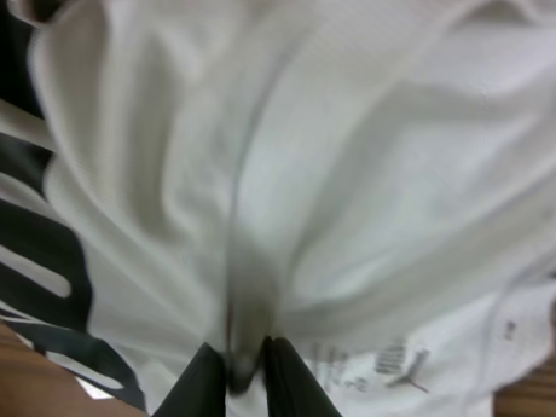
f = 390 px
How far does the spot at (157, 12) lie from the point of view of this shot, in centimeters? Return JSON. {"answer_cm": 10.4}
Find the distance between the spot at (208, 117) and the camera. Use centimeters. Return JSON. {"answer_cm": 11.3}
Note to self: check how much farther the spot at (110, 406) is from the camera than the spot at (440, 152). Use centimeters. Return JSON. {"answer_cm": 13.7}
Tell me how far into the scene the spot at (87, 243) sits, measured from the camera. Use centimeters. Return JSON. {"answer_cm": 12.5}
Next, the distance between the spot at (110, 406) and the spot at (440, 152). Use centimeters. Return JSON. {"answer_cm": 25.6}
